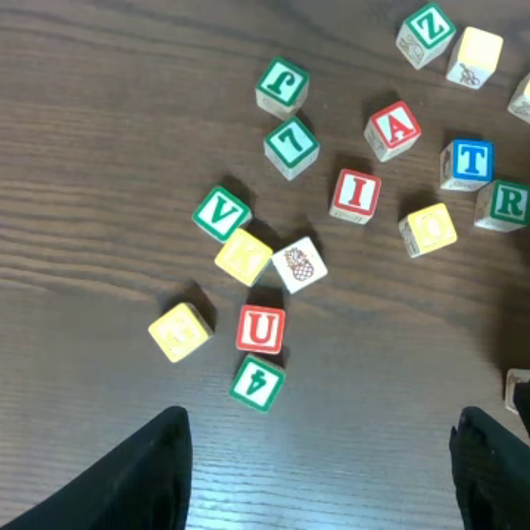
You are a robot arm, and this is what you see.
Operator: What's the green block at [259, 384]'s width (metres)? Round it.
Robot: roughly 0.03 metres
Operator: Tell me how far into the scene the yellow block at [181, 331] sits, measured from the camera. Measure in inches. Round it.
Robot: roughly 13 inches
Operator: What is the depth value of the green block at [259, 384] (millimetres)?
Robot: roughly 326 millimetres
